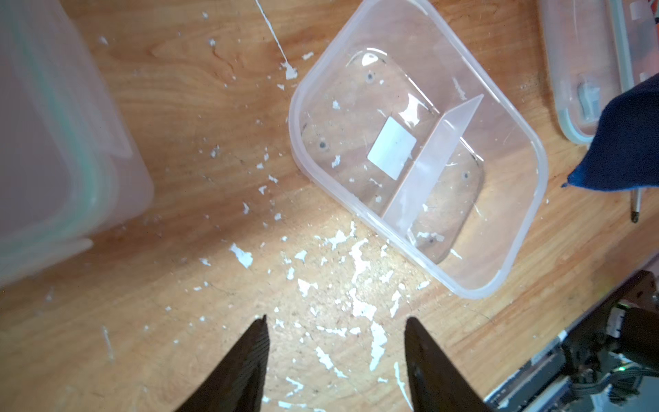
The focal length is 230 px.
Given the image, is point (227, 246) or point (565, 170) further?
point (565, 170)

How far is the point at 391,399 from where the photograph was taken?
0.208m

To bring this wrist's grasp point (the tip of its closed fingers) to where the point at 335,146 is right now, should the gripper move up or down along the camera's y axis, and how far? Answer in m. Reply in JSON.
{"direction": "up", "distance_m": 0.093}

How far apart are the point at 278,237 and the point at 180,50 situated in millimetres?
143

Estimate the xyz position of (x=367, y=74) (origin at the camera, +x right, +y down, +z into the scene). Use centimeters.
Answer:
(3.0, -10.4, 20.7)

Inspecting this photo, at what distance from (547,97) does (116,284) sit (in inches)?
17.88

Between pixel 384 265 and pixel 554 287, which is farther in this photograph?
pixel 554 287

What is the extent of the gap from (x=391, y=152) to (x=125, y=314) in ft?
0.748

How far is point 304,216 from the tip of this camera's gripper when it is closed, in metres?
0.102

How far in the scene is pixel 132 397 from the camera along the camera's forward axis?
15.1 centimetres

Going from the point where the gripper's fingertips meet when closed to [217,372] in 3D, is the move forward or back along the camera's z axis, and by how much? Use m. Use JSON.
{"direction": "back", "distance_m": 0.028}

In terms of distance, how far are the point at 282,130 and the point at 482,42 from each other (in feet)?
0.776

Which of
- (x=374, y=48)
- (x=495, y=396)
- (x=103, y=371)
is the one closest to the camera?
(x=103, y=371)

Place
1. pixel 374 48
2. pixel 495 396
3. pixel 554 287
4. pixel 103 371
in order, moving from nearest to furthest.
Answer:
pixel 103 371
pixel 374 48
pixel 495 396
pixel 554 287

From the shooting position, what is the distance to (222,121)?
170 millimetres

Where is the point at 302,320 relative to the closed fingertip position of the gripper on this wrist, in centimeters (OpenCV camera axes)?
(-2.5, 4.1, 9.1)

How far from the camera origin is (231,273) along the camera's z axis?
0.171m

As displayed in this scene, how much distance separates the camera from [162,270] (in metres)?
0.157

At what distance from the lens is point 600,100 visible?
0.309 metres

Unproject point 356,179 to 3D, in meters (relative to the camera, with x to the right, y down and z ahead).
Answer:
(0.021, -0.016, 0.202)

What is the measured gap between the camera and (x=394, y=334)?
0.210 metres

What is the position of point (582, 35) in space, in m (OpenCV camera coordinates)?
(0.328, -0.202, 0.302)

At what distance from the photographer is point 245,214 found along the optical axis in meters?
0.174

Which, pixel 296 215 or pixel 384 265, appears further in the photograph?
pixel 384 265

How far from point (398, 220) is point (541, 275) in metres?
0.202

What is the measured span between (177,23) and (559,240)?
0.435 metres

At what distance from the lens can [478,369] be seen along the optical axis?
239 millimetres
